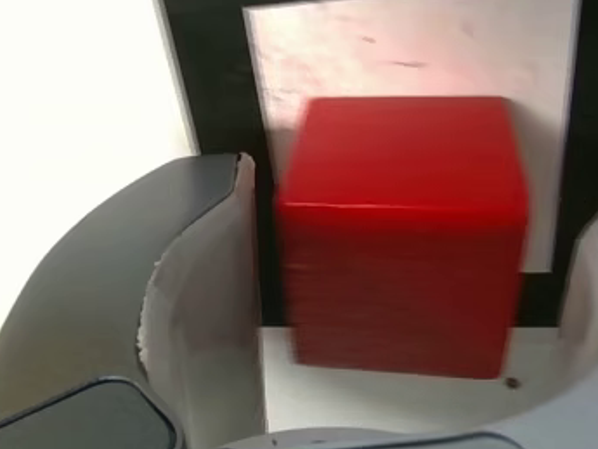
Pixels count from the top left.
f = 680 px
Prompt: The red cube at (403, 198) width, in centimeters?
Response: About 3.9 centimeters

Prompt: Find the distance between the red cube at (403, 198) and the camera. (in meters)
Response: About 0.109 meters

